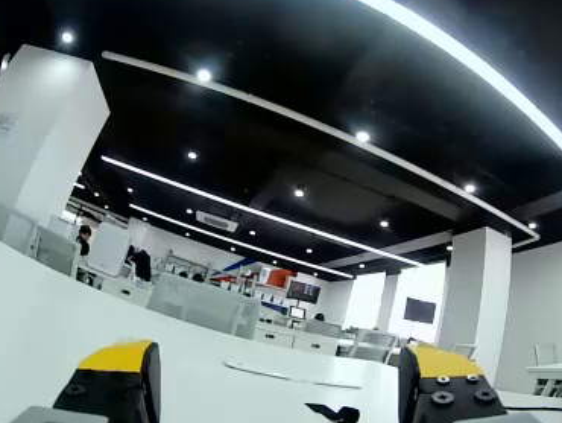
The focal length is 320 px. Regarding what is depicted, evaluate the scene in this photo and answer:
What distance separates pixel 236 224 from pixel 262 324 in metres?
2.759

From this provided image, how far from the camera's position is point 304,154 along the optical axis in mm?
3849

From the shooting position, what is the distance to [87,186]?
17.014 feet

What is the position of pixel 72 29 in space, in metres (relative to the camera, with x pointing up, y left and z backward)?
(1.953, 2.295, -2.532)

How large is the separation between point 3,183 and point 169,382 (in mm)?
2771

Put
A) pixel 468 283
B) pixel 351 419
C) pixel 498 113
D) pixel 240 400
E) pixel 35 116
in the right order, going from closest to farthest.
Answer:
pixel 351 419, pixel 240 400, pixel 35 116, pixel 498 113, pixel 468 283

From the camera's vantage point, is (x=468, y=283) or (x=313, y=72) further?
(x=468, y=283)

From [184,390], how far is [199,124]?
3.912 metres

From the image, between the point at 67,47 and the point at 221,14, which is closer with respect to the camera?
the point at 221,14

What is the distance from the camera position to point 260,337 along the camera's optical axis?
241.3cm

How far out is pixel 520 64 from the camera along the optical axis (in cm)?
183.3

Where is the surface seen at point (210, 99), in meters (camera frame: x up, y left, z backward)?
(1.248, 0.793, -3.385)

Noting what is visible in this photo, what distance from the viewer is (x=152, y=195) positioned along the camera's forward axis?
5235 millimetres

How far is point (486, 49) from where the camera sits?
186.5 centimetres

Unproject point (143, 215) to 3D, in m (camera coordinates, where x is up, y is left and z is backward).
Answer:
(-0.087, 2.367, -5.178)

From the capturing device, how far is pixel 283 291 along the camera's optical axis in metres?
5.631

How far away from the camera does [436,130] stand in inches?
116.09

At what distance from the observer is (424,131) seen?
3028mm

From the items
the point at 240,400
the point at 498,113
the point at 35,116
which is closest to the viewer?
the point at 240,400

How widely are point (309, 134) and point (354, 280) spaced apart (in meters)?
3.483

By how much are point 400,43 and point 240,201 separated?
152.88 inches

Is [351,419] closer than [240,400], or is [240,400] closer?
[351,419]

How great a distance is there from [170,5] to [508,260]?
525.2cm
